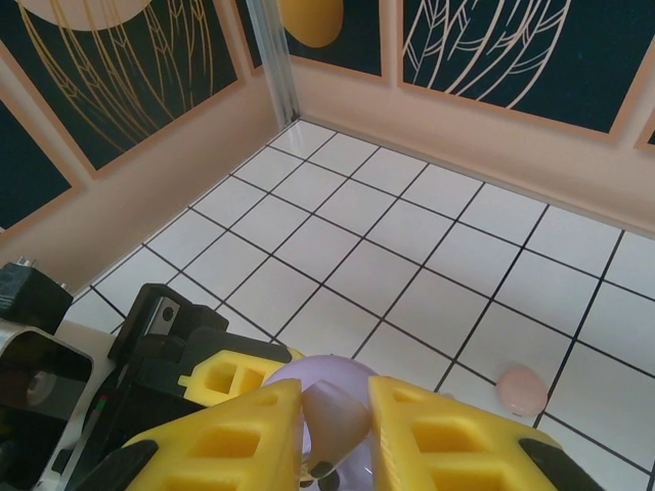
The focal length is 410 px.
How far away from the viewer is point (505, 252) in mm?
555

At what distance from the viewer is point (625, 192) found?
549mm

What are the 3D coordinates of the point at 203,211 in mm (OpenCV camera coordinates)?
(-215, -67, 699)

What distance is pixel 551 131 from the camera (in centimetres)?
56.0

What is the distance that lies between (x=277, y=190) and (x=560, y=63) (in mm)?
448

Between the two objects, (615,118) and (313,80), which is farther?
(313,80)

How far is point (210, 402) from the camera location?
13.5 cm

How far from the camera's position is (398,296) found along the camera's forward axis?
21.07 inches

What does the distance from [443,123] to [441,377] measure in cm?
41.7

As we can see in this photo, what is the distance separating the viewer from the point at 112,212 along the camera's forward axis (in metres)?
0.671

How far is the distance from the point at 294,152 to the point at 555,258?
0.476 metres

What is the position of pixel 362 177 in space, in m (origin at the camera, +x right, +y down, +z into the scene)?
(0.061, -0.125, 0.697)

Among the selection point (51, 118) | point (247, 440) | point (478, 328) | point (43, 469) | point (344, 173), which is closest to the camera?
point (247, 440)

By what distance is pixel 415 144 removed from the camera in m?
0.727

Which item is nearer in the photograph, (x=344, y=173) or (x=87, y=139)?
(x=87, y=139)

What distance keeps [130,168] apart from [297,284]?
1.160 feet

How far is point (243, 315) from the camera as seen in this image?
550 mm

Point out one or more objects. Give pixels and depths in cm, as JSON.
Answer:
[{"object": "white tiled floor", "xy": [409, 256], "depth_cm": 57.5}]
